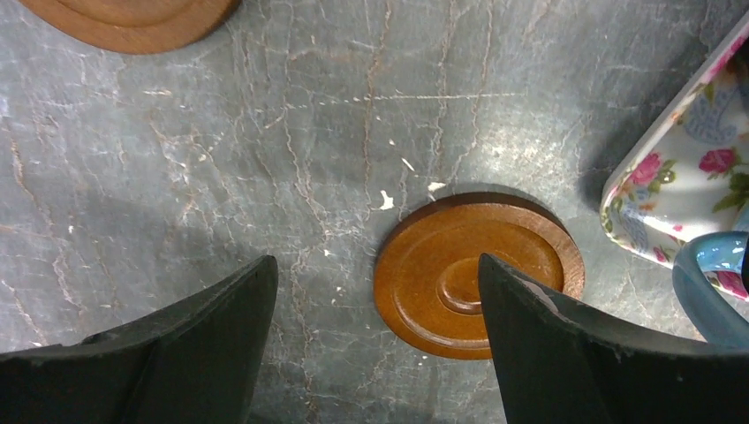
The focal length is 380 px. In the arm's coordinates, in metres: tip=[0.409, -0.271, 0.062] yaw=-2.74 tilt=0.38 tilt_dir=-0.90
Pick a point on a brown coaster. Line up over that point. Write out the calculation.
Brown coaster: at (472, 224)
Going straight down, the gripper lands at: (385, 203)
Gap right in the image ~ 0.042 m
Gap up in the image ~ -0.005 m
Image right, in the arm's axes = (cos(yaw), sin(yaw)) = (cos(-2.74), sin(-2.74)) = (-0.920, -0.391)
Image up, in the arm's axes = (-sin(yaw), cos(yaw)) = (0.391, -0.920)
Move = gap right * image right + gap up * image up = 0.042 * (-0.920, -0.391) + (-0.005) * (0.391, -0.920) = (-0.041, -0.012) m
New position = tip + move = (0.409, -0.271) + (-0.041, -0.012) = (0.368, -0.283) m
Distance to move = sqrt((-0.041)**2 + (-0.012)**2) = 0.043 m
Lined up already (within 0.02 m)? 0.043 >= 0.02, so no
